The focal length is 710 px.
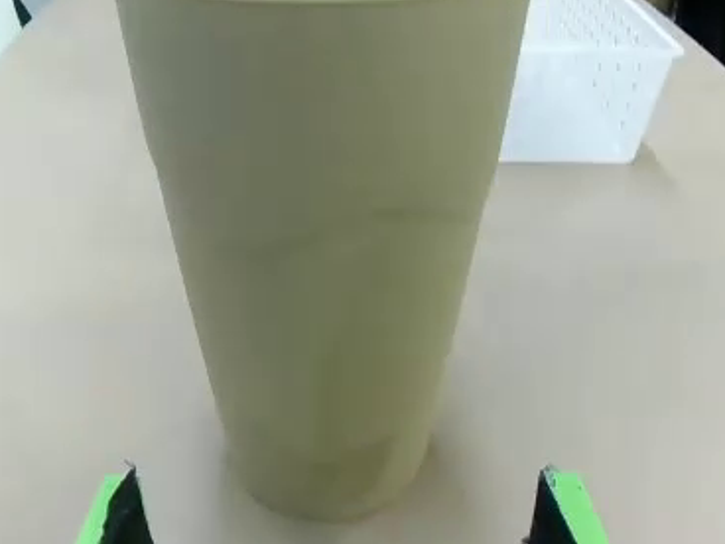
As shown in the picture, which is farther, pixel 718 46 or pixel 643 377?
pixel 718 46

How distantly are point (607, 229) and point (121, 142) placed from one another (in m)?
0.272

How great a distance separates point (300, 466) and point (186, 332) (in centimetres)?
10.5

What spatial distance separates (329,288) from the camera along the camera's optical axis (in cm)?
14.4

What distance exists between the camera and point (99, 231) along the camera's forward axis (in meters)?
0.327

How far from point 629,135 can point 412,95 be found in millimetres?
288

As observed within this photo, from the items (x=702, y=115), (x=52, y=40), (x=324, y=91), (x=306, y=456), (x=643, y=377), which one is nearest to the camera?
(x=324, y=91)

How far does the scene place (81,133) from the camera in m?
0.406

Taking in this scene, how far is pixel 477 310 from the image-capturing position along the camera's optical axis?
0.948ft

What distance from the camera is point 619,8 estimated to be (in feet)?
1.267

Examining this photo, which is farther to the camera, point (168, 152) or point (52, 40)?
point (52, 40)

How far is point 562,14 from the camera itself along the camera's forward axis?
1.572 ft

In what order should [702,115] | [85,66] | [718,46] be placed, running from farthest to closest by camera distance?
[718,46], [85,66], [702,115]

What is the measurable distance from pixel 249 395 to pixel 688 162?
32.5 cm

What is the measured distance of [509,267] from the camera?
1.024 ft

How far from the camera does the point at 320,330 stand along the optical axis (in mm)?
153

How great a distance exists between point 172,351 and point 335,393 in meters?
0.119

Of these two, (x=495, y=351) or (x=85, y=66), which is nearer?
(x=495, y=351)

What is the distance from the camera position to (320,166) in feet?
0.408

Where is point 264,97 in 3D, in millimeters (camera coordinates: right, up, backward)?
(-16, 29, -115)

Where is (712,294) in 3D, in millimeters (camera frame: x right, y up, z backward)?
(159, -10, -300)

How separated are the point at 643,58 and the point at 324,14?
277 mm

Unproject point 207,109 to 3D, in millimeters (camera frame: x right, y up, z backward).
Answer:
(-27, 28, -120)
